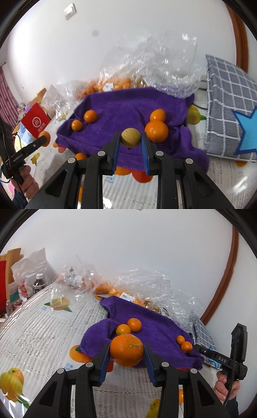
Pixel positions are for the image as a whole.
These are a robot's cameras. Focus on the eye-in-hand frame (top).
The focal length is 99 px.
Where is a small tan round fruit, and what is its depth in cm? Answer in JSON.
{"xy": [130, 137], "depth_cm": 11.1}
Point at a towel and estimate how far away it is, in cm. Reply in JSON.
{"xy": [120, 107], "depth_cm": 30.1}
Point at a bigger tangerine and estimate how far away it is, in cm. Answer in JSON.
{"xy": [156, 131], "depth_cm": 15.9}
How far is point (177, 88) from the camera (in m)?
0.227
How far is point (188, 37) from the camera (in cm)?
15.4
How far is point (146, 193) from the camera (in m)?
0.113
